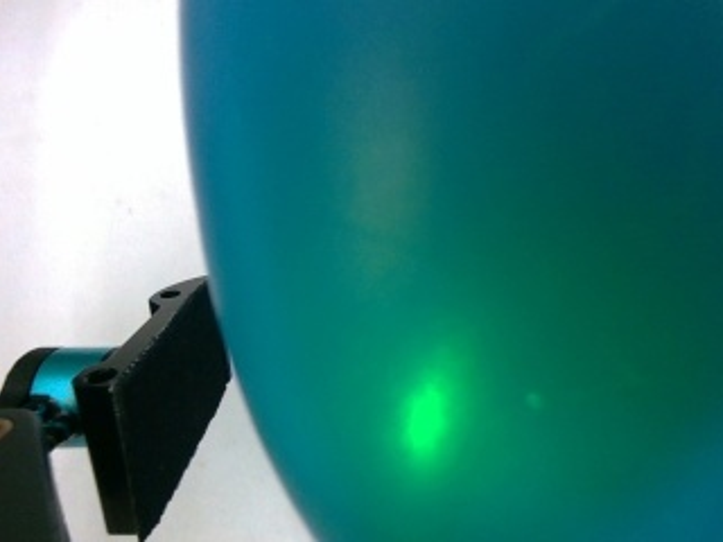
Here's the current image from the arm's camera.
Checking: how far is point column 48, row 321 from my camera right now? Somewhere near 7.3 inches.
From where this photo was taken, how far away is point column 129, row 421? 2.6 inches, roughly.
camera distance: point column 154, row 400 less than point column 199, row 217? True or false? true
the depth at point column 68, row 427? Maybe 2.8 inches.
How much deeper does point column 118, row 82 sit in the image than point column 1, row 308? Roughly 1.6 inches farther from the camera.
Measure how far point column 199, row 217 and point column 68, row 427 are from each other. Around 5.1 inches.
